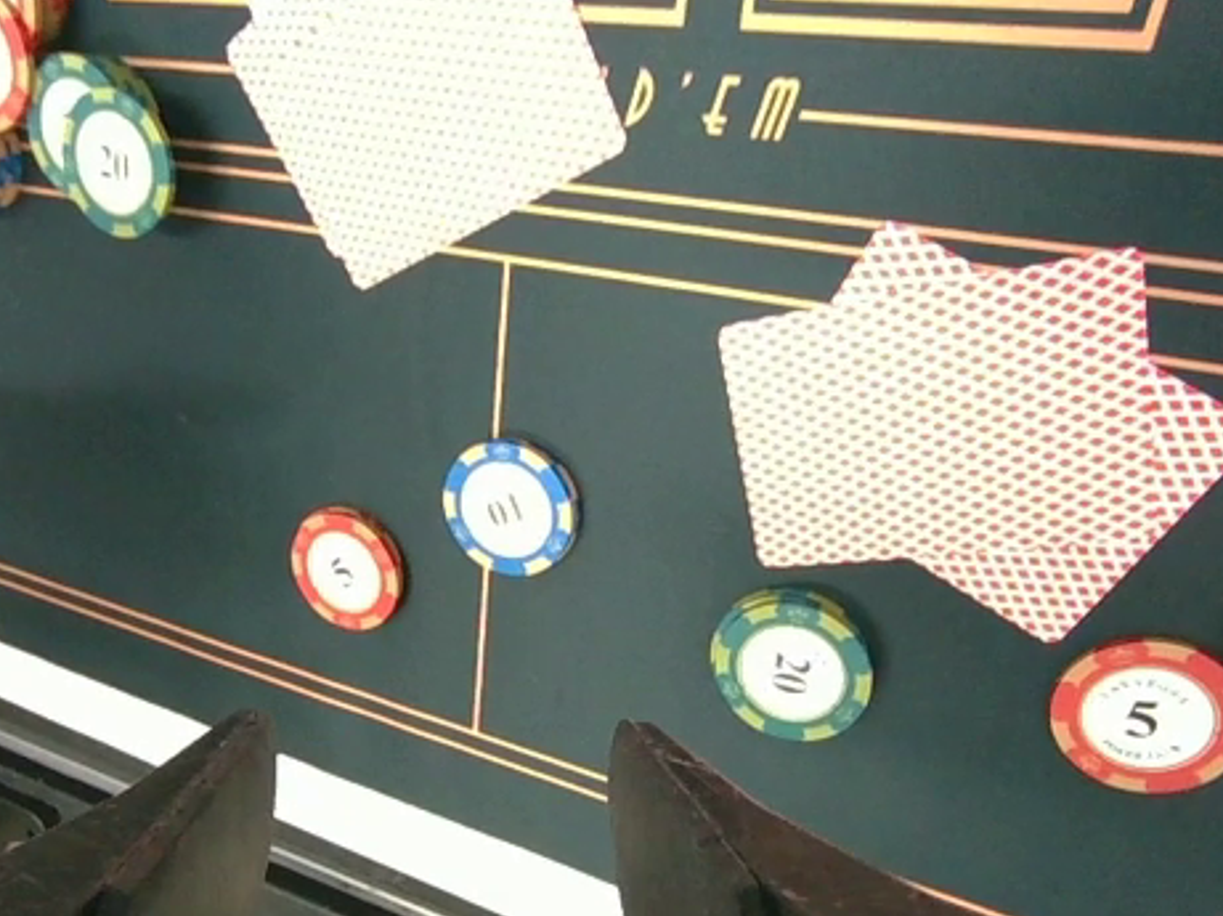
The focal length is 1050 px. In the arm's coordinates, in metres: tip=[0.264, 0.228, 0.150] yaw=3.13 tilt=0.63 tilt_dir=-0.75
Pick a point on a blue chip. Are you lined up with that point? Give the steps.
Blue chip: pixel (508, 505)
Spot straight below the gripper: (721, 454)
Gap right in the image: about -0.057 m
Gap up in the image: about -0.022 m
Image right, in the arm's axes = (cos(yaw), sin(yaw)) = (cos(3.13), sin(3.13)) = (-1.000, 0.012)
Image up, in the arm's axes = (-sin(yaw), cos(yaw)) = (-0.012, -1.000)
Move = gap right * image right + gap up * image up = -0.057 * (-1.000, 0.012) + (-0.022) * (-0.012, -1.000) = (0.057, 0.021) m
Goal = tip + move = (0.264, 0.228) + (0.057, 0.021) = (0.321, 0.249) m
Length of the move = sqrt(0.057^2 + 0.021^2) = 0.061 m
Lined up (within 0.02 m)? 0.061 >= 0.02, so no
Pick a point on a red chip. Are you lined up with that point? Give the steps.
Red chip: pixel (346, 566)
Spot straight below the gripper: (721, 454)
Gap right in the image: about -0.112 m
Gap up in the image: about -0.053 m
Image right, in the arm's axes = (cos(yaw), sin(yaw)) = (cos(3.13), sin(3.13)) = (-1.000, 0.012)
Image up, in the arm's axes = (-sin(yaw), cos(yaw)) = (-0.012, -1.000)
Move = gap right * image right + gap up * image up = -0.112 * (-1.000, 0.012) + (-0.053) * (-0.012, -1.000) = (0.113, 0.052) m
Goal = tip + move = (0.264, 0.228) + (0.113, 0.052) = (0.377, 0.280) m
Length of the move = sqrt(0.113^2 + 0.052^2) = 0.124 m
Lined up (within 0.02 m)? 0.124 >= 0.02, so no
